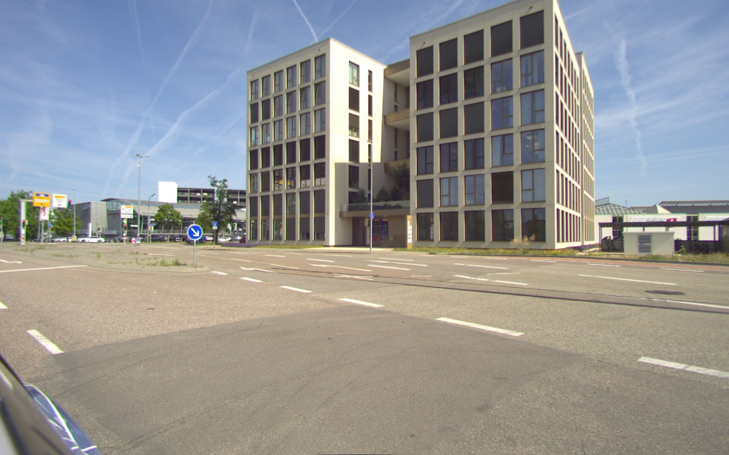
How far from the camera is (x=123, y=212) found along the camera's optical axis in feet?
189

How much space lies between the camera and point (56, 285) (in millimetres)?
12630

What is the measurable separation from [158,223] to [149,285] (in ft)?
234

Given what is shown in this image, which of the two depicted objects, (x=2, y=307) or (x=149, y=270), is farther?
(x=149, y=270)

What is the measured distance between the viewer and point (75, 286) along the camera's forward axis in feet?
39.7

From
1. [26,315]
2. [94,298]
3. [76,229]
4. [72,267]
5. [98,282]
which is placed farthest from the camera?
[76,229]

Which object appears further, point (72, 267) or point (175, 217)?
point (175, 217)

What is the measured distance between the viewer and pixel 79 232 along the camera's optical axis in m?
75.3

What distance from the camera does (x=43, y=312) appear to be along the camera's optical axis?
772 centimetres

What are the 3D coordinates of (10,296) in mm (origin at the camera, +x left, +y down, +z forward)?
(9402, 1850, 10221)

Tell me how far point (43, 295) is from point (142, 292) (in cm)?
254

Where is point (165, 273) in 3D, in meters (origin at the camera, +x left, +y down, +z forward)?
(7.98, 1.91, 15.65)

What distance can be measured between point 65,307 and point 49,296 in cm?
256

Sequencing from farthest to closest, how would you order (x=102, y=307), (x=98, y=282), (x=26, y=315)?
(x=98, y=282), (x=102, y=307), (x=26, y=315)

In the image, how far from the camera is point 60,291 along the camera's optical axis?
434 inches

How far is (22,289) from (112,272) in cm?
514

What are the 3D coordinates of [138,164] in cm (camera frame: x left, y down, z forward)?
(3573, -979, 6147)

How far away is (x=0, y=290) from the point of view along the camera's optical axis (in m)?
11.6

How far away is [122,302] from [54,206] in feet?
181

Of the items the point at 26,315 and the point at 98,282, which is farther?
the point at 98,282

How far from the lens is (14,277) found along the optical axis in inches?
613

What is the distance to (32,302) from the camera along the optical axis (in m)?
9.18

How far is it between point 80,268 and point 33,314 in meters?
13.8
